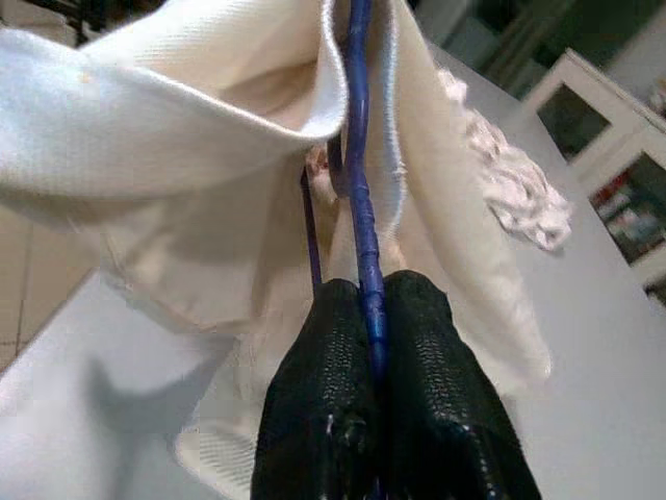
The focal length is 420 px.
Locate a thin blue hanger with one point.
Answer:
(358, 156)

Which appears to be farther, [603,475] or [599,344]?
[599,344]

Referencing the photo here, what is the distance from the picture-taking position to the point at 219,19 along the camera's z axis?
0.305ft

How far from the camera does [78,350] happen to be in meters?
0.23

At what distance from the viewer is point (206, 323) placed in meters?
0.18

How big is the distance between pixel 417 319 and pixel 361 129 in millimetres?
52

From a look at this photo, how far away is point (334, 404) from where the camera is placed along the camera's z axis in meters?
0.06

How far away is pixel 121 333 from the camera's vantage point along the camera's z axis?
241 mm

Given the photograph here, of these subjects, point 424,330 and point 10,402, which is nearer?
point 424,330

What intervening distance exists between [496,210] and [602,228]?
0.37 m

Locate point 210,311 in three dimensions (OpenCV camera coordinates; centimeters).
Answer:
(-5.2, 2.8, 17.7)

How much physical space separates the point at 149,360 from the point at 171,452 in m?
0.05

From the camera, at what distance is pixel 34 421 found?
19.5 centimetres

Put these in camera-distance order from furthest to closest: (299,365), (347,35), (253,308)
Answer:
1. (253,308)
2. (347,35)
3. (299,365)

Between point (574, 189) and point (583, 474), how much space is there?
718 millimetres

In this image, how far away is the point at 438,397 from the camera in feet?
0.19

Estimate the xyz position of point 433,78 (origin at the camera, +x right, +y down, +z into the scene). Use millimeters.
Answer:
(30, -51, 126)

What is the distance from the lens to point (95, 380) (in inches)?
8.58
